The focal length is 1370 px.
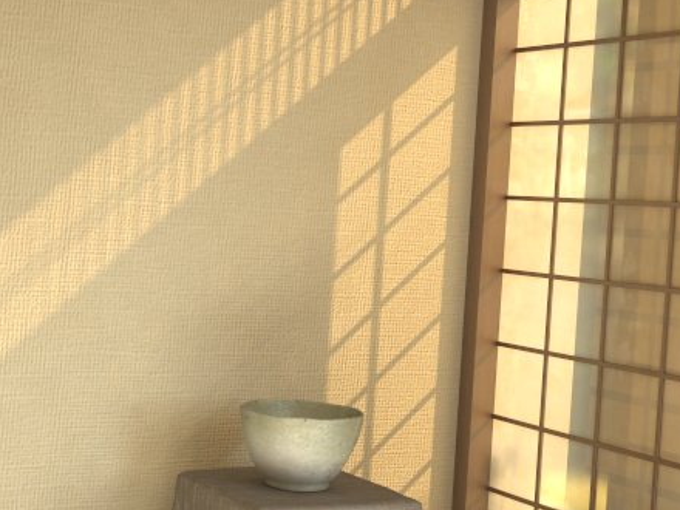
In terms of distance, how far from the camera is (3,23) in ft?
12.7

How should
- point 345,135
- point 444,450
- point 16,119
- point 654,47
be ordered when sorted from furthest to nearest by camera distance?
point 444,450 → point 345,135 → point 654,47 → point 16,119

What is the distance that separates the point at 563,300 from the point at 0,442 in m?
1.84

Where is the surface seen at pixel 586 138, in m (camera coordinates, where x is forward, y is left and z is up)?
(4.44, -0.77, 0.37)

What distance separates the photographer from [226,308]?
14.1 ft

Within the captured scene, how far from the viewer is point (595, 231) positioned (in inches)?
173

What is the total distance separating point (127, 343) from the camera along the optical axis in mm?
4136

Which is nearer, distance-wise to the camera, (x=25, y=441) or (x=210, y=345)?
(x=25, y=441)

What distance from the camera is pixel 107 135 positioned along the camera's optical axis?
13.3 ft

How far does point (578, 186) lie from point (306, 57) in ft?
3.14

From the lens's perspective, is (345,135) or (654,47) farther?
(345,135)

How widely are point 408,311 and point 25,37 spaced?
1.60 m

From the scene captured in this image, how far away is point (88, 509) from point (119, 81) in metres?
1.30

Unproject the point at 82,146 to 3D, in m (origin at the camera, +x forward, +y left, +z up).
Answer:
(4.02, 0.76, 0.32)

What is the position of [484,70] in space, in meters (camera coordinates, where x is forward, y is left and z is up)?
(4.73, -0.49, 0.63)

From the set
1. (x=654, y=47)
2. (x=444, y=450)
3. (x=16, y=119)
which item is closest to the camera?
(x=16, y=119)

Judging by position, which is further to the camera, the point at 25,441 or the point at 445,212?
the point at 445,212

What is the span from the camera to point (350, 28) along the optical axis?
14.7ft

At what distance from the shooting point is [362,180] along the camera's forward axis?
454cm

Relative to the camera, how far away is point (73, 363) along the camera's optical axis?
4.05 meters

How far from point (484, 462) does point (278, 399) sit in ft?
2.67

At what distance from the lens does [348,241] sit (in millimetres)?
4527

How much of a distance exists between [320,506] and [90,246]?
103 cm
